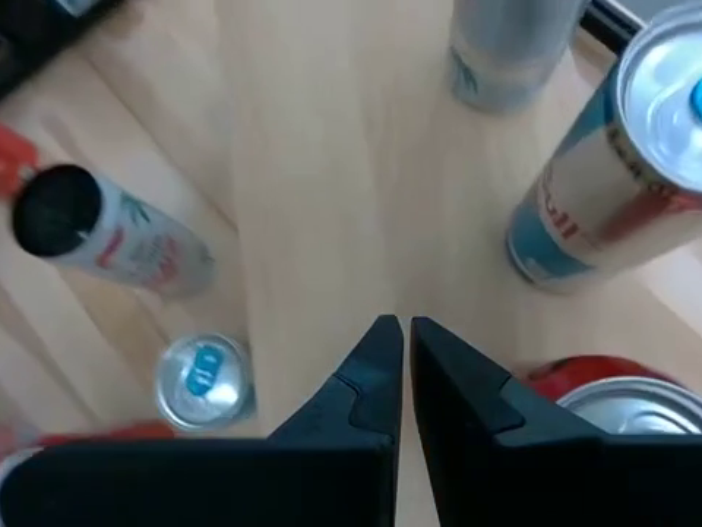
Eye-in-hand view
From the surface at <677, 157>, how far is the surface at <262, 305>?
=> 0.19 m
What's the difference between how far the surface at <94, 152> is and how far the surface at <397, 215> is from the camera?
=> 0.20 m
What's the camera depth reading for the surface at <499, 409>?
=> 0.06 m
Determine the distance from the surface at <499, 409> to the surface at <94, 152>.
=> 0.48 m
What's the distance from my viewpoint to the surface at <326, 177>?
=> 0.26 m
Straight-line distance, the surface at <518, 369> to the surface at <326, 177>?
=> 0.14 m
